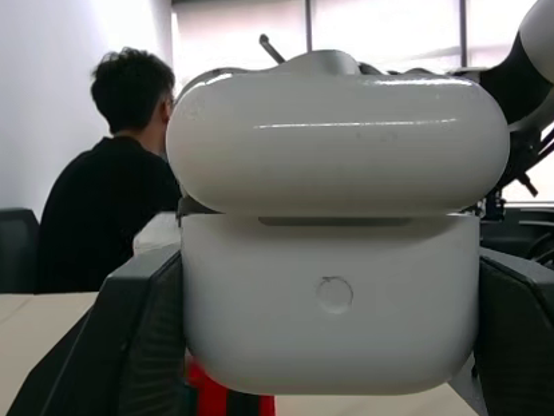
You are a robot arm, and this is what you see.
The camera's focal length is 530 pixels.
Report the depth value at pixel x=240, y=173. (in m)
~0.078 m

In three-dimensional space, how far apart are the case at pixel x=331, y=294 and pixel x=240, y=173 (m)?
~0.025 m

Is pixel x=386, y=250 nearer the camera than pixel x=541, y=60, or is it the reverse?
pixel x=386, y=250

